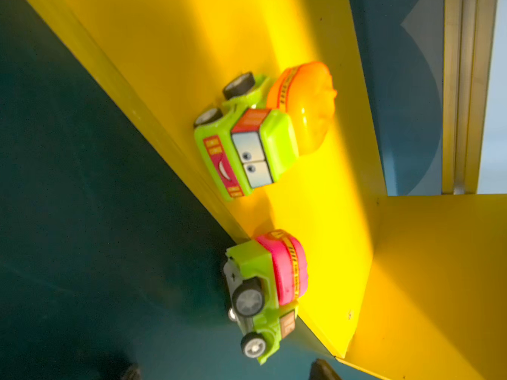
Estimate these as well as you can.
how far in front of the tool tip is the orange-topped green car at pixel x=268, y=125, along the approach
Approx. 0.018 m.

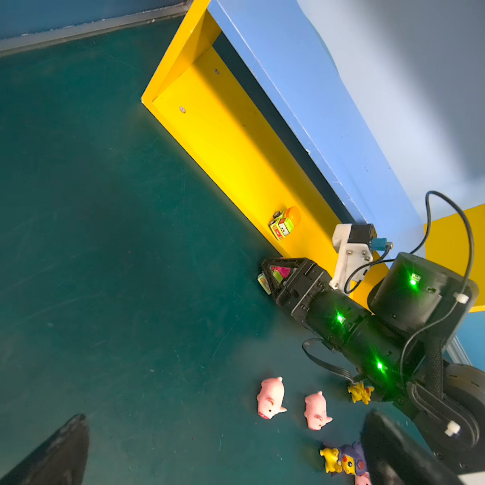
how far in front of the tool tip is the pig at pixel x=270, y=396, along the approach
Approx. 0.169 m.

